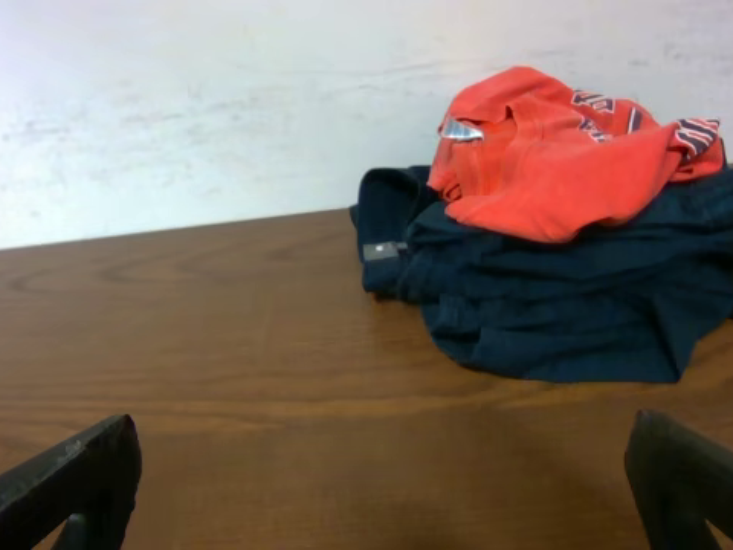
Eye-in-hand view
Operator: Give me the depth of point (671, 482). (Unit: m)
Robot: 0.081
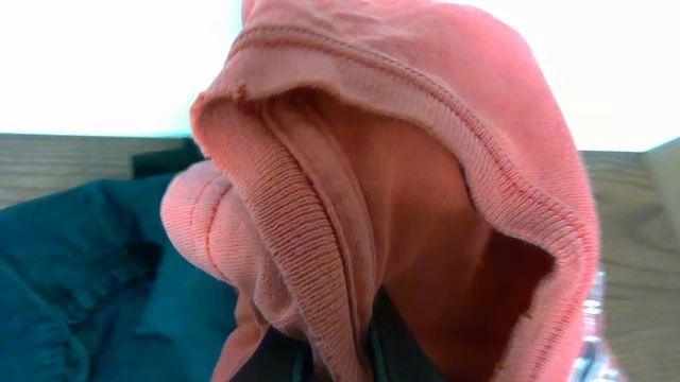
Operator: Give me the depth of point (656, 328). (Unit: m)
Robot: 0.327
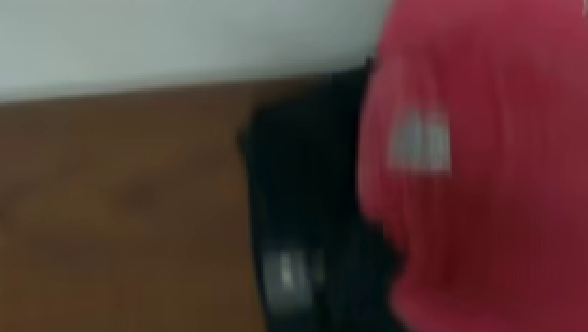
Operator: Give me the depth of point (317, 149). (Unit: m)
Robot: 0.462
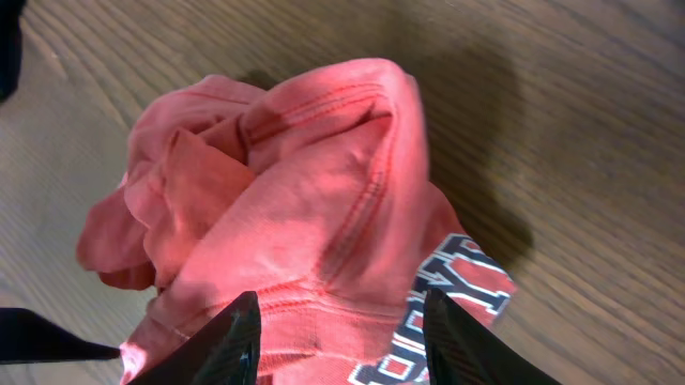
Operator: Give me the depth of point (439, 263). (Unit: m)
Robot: 0.147
